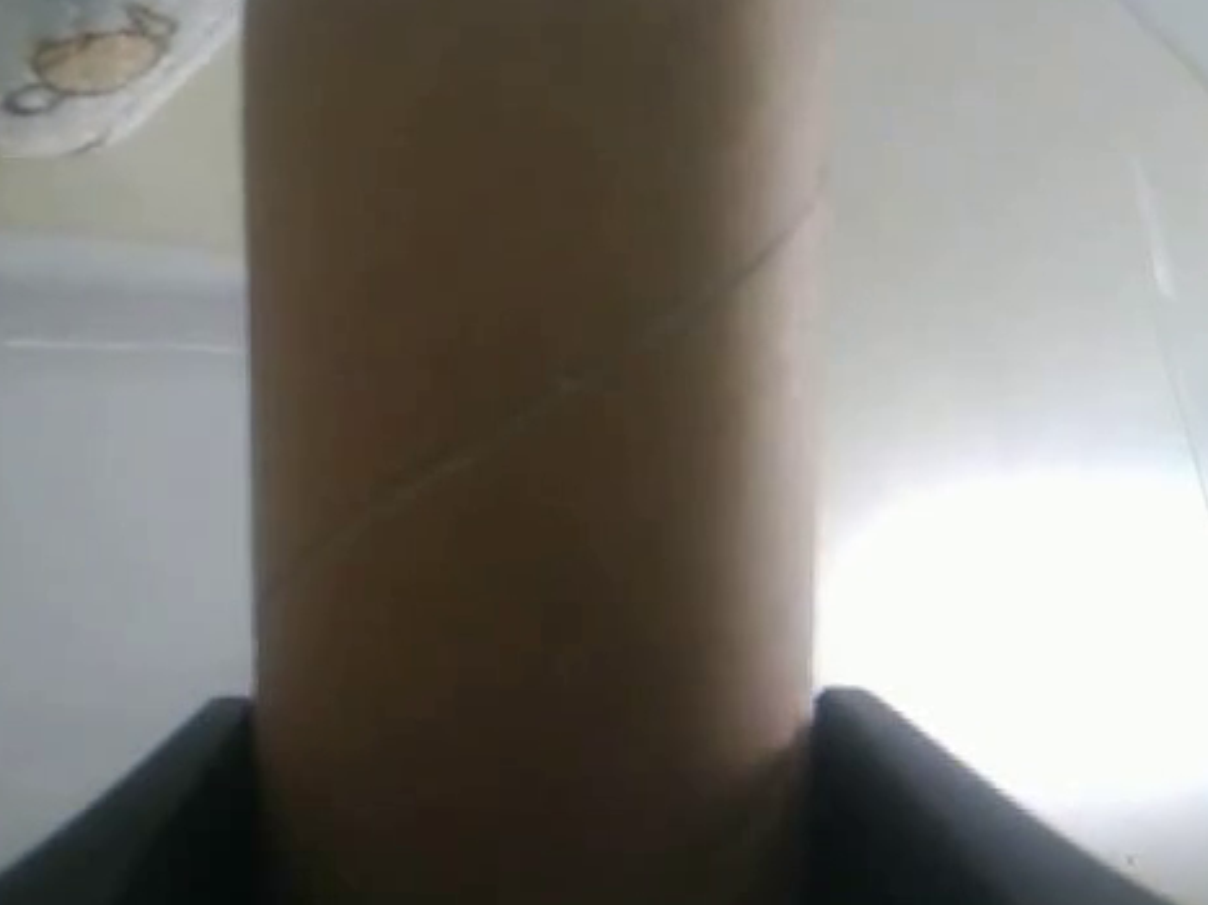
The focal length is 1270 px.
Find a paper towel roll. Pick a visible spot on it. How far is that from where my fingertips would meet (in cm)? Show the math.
Where the fingertips would meet: pixel (553, 842), depth ≈ 12.0 cm
Paper towel roll: pixel (536, 159), depth ≈ 8.2 cm
Forward = object depth - fingertip depth = 8.2 - 12.0 = -3.8 cm
Right of the fingertips ≈ -0.2 cm
Down from the fingertips ≈ -5.4 cm
Total distance = sqrt(forward^2 + right^2 + down^2) = sqrt((-3.8)^2 + (-0.2)^2 + (-5.4)^2) = 6.6 cm
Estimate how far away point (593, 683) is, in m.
0.087
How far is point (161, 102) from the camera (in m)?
0.194
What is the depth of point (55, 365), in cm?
17.4
